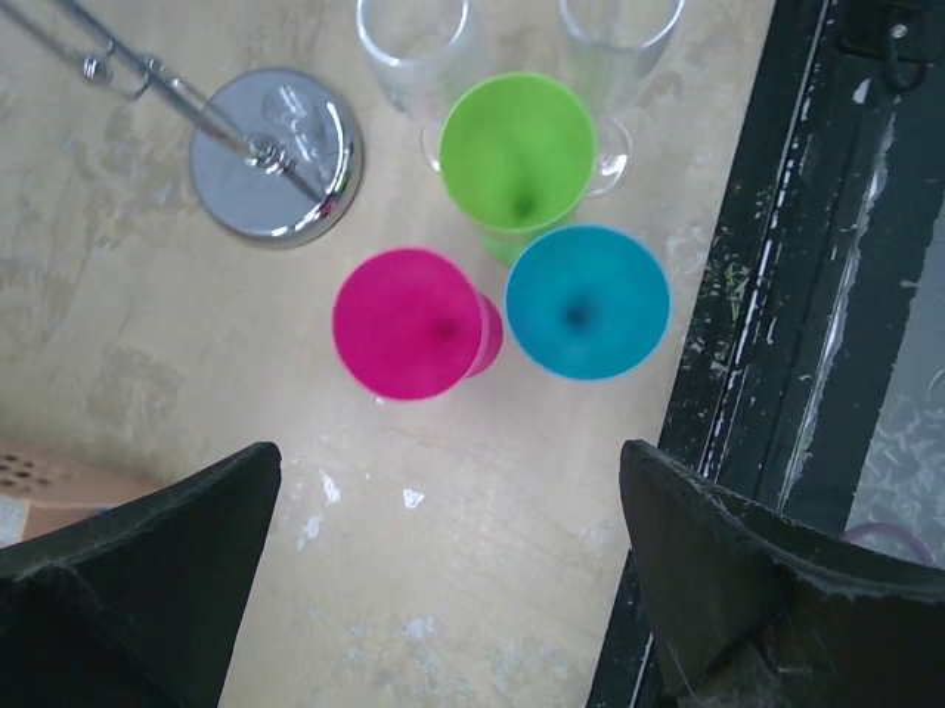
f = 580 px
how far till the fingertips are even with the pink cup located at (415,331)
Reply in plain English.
The forward offset of the pink cup located at (415,331) from the gripper's fingertips along the tool axis is 202mm.
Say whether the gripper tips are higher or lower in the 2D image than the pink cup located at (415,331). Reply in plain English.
The gripper tips are lower in the 2D image.
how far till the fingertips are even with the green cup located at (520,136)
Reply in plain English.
The forward offset of the green cup located at (520,136) from the gripper's fingertips along the tool axis is 255mm.
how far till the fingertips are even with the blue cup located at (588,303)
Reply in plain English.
The forward offset of the blue cup located at (588,303) from the gripper's fingertips along the tool axis is 210mm.
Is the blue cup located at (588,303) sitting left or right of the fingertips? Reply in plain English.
To grasp the blue cup located at (588,303), the jaws have to slide right.
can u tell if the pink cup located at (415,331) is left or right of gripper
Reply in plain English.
Relative to my fingers, the pink cup located at (415,331) is on my left.
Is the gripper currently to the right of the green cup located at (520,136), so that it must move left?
no
